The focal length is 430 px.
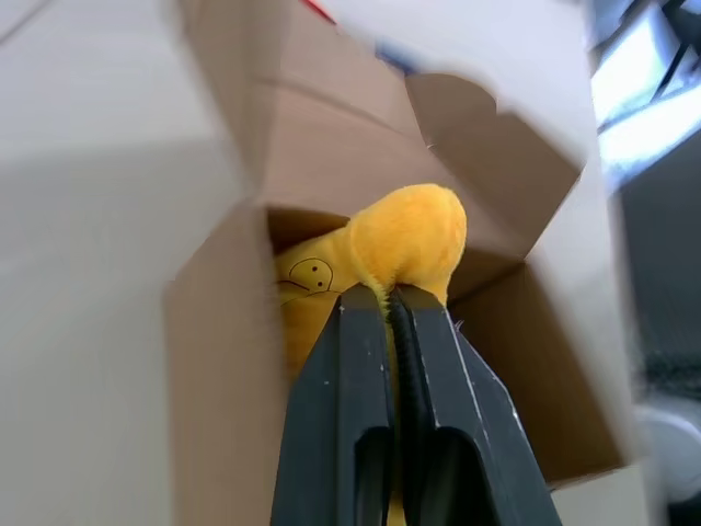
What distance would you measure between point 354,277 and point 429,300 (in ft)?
0.07

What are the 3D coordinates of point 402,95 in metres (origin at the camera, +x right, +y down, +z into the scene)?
(0.026, -0.084, 0.212)

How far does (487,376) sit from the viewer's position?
66 millimetres

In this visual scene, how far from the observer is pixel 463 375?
0.209 ft

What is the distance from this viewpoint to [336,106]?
0.17 meters

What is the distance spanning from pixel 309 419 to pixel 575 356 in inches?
6.55

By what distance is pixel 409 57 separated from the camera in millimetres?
321

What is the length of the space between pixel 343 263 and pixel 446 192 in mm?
31

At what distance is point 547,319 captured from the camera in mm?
195

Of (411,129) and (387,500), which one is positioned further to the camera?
(411,129)

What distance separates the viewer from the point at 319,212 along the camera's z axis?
12.0 centimetres

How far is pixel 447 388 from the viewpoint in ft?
0.20

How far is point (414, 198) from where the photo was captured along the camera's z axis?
0.10 metres

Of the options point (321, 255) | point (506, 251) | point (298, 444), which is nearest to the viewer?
point (298, 444)

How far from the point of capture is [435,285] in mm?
102

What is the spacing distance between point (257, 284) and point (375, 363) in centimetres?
5.4

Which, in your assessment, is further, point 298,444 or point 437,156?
point 437,156

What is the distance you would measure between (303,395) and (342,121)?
0.12 metres

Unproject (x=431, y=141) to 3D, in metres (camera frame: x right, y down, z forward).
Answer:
(0.039, -0.060, 0.210)

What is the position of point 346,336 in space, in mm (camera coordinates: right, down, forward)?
(-1, 12, 71)

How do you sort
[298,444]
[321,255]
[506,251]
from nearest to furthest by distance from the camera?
1. [298,444]
2. [321,255]
3. [506,251]

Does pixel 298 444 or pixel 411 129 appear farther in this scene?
pixel 411 129
